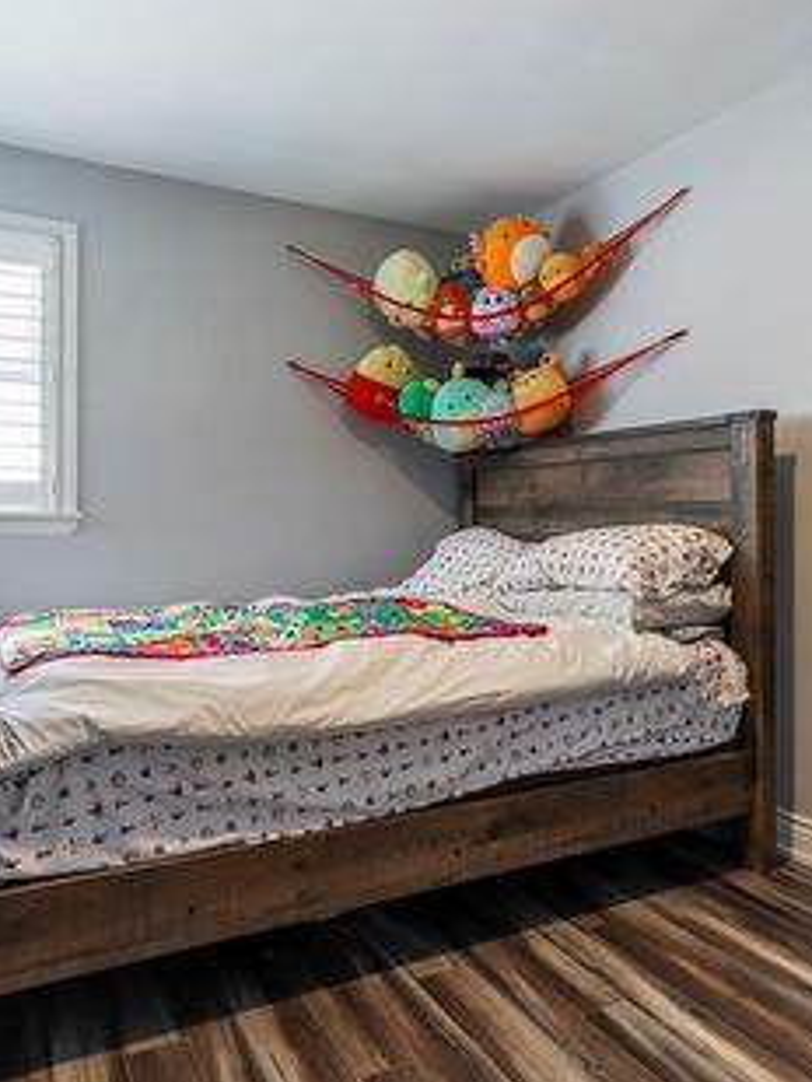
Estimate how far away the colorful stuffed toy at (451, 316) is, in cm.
325.6
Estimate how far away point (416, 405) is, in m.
3.31
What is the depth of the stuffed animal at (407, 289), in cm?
325.8
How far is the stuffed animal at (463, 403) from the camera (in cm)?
324.4
